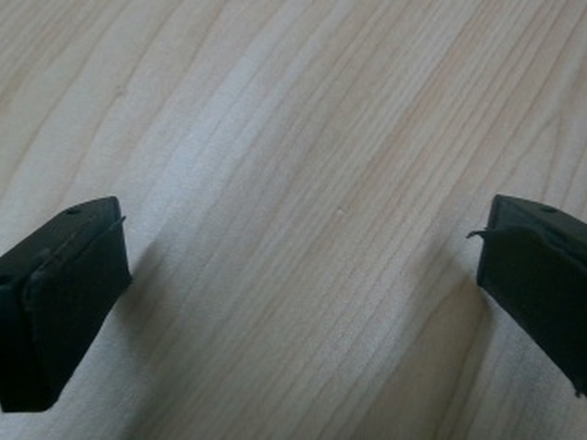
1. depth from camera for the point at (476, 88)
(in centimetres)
Around 12.3 centimetres.
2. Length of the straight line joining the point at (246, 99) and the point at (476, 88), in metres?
Around 0.070 metres.
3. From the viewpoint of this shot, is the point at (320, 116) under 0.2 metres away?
Yes.
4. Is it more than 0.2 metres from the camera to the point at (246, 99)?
No.
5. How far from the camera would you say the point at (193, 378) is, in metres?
Around 0.091 metres.
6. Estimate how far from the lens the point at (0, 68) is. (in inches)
Around 4.7 inches.
